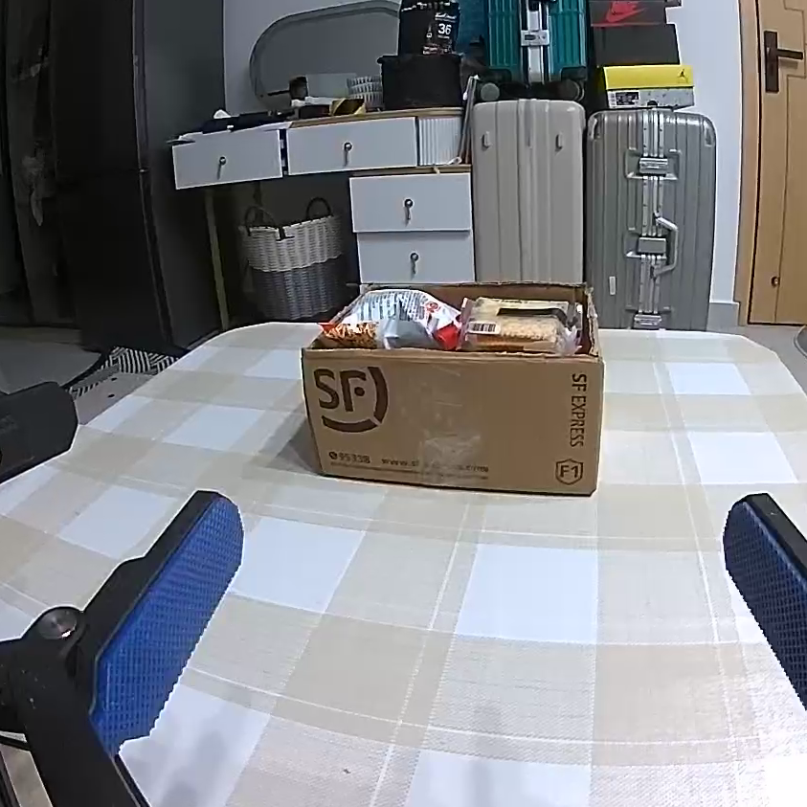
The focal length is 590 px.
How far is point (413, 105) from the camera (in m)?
1.59
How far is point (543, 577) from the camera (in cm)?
31.5
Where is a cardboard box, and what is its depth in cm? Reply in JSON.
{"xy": [389, 415], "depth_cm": 39.3}
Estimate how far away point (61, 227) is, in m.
1.89
